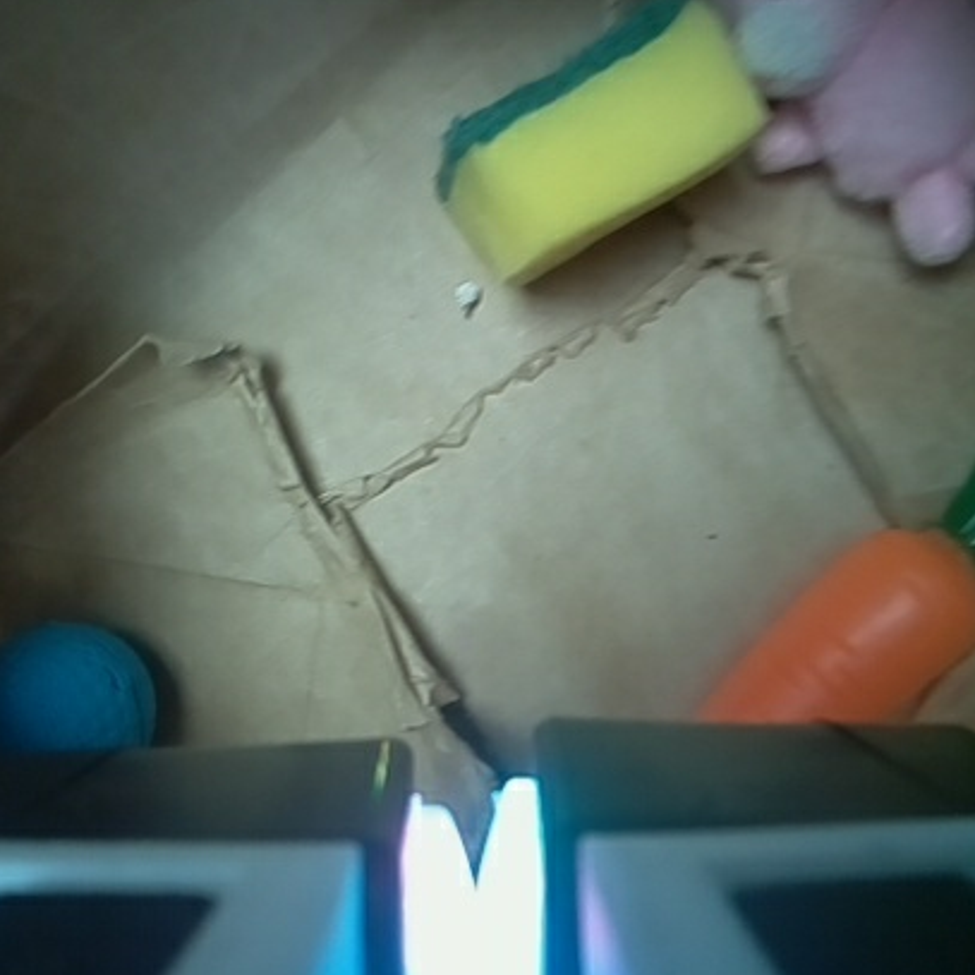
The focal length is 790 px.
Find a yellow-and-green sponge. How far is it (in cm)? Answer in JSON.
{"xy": [652, 108], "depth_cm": 13.2}
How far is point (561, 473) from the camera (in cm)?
17.8
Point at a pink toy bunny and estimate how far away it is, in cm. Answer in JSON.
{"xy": [892, 53], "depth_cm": 13.4}
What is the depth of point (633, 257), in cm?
17.3
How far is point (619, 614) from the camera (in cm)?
17.6
